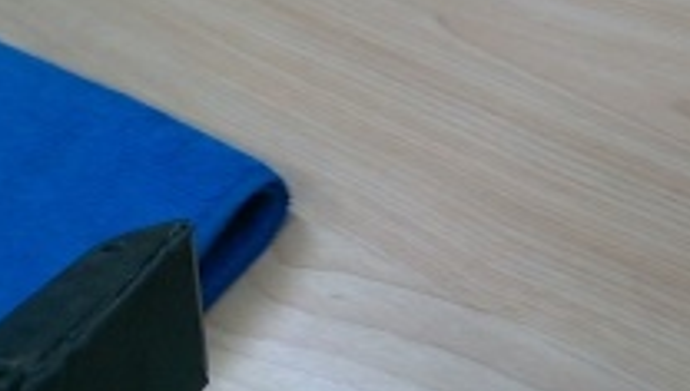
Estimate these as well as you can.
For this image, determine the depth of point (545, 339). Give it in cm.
Approximately 17.4cm
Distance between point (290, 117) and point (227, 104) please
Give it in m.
Approximately 0.024m
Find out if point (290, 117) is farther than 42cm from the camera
No
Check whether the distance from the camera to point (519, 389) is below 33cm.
Yes
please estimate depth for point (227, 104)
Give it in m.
Approximately 0.252m
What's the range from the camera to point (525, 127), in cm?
Approximately 21.9cm
